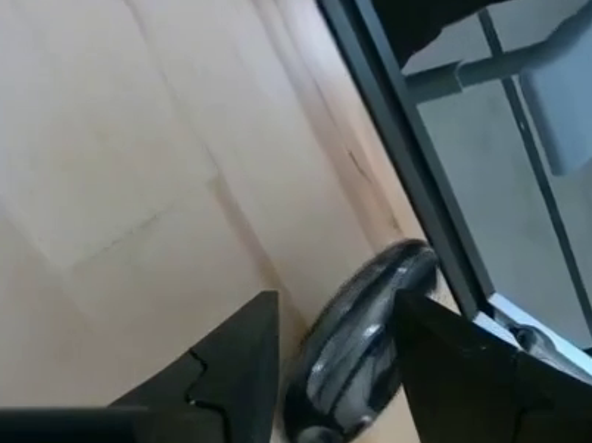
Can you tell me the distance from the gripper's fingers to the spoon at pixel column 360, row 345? 0.013 metres
